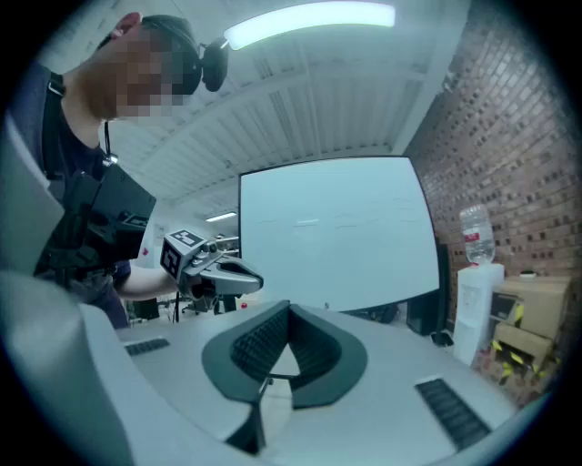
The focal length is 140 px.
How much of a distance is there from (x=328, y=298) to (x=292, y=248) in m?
0.320

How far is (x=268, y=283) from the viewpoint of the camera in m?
0.721

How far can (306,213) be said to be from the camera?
0.766 meters

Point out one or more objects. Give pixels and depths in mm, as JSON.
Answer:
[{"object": "whiteboard", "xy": [337, 236], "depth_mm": 700}]

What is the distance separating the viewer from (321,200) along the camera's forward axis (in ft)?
2.501

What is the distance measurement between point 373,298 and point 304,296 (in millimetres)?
356

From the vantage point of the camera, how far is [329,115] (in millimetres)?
1351

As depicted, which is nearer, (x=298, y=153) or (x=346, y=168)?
(x=346, y=168)

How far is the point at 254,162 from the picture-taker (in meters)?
2.401

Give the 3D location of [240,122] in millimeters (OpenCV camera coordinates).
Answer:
(-699, -1540, 1560)

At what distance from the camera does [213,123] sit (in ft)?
4.965

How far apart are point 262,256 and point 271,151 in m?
2.046

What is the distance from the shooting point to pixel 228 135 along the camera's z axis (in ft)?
5.789

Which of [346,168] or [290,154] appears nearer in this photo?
[346,168]

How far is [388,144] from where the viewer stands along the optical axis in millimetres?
1659

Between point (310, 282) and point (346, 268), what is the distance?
0.195m

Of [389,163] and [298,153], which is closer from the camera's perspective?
[389,163]

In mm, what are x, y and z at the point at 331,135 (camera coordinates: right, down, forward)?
(585, -1371, 1660)
